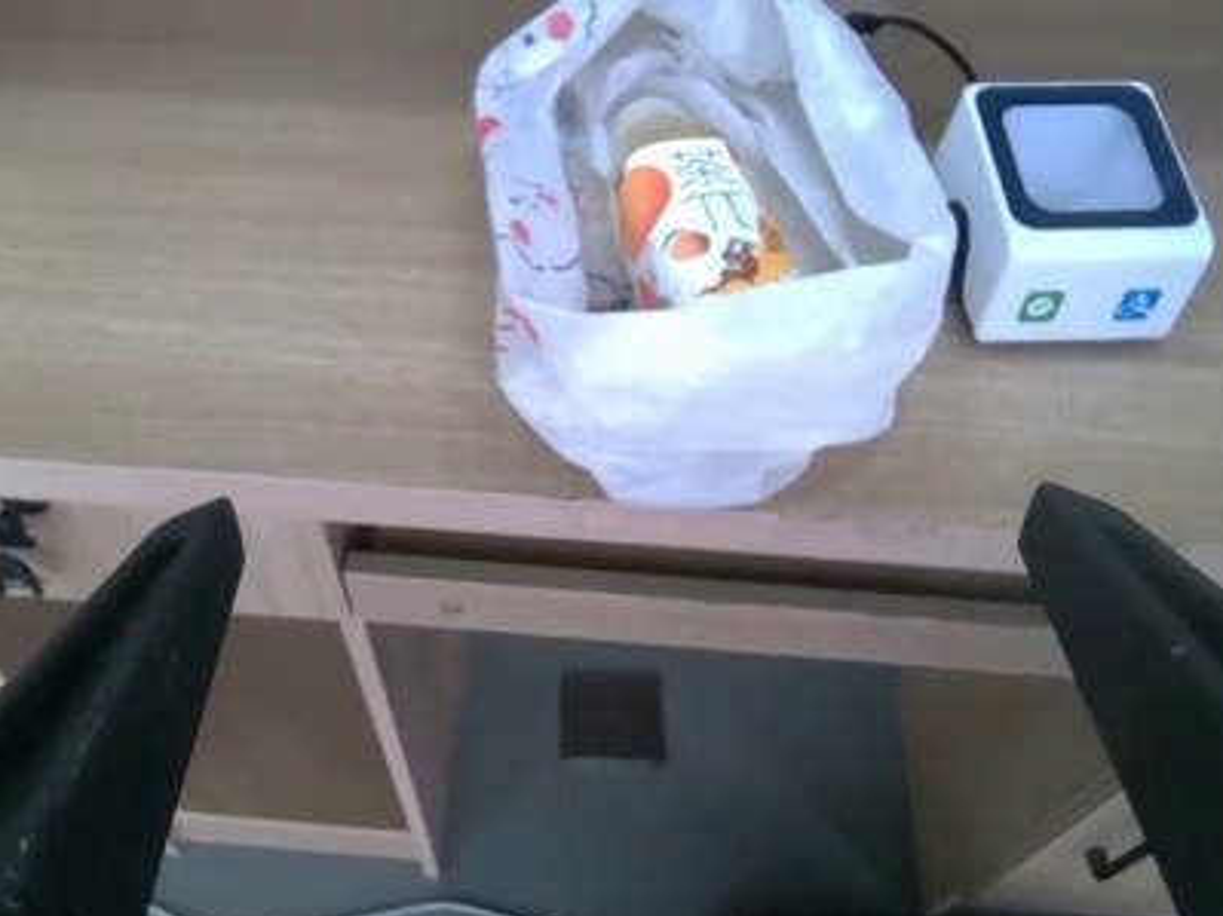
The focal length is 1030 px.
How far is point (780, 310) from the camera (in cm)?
36.7
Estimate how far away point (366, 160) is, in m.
0.55
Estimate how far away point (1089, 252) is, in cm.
43.6
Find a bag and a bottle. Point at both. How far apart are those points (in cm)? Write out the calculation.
Bag: pixel (694, 396), depth ~ 37.0 cm
Bottle: pixel (706, 246), depth ~ 41.8 cm
Gap in the image plane ~ 7.1 cm
Depth gap = 41.8 - 37.0 = 4.8 cm
Distance = sqrt(gap in the image plane**2 + depth gap**2) = sqrt(7.1**2 + 4.8**2) = 8.6 cm
